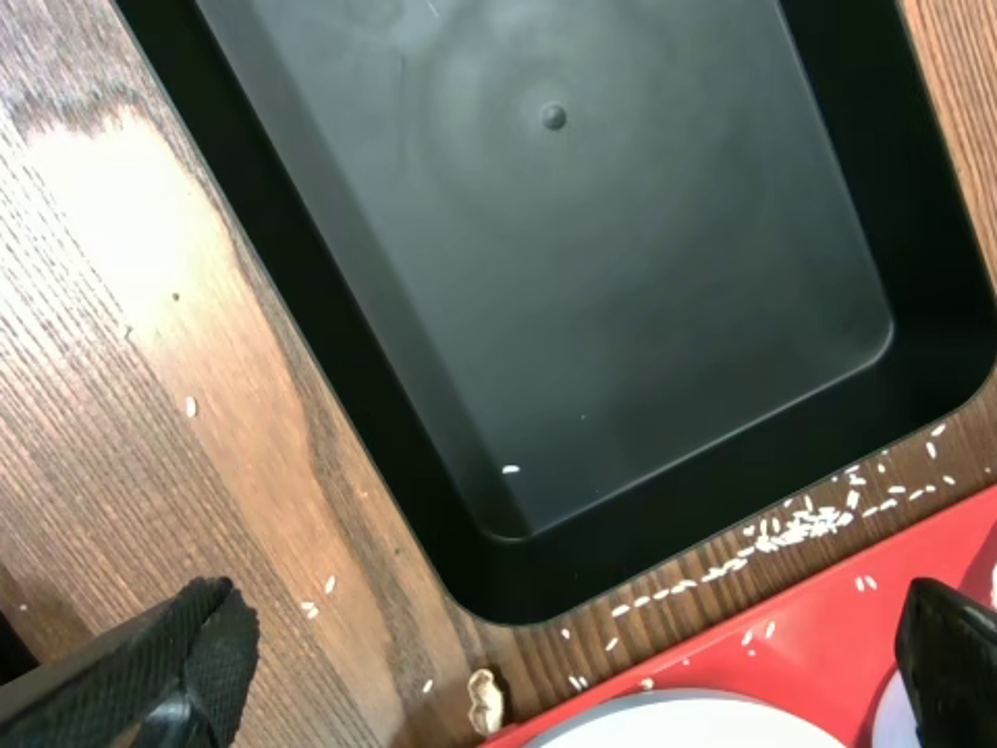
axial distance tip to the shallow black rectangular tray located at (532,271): 14.4 cm
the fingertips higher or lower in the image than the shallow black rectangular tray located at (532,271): Lower
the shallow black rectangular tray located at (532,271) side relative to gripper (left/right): Left
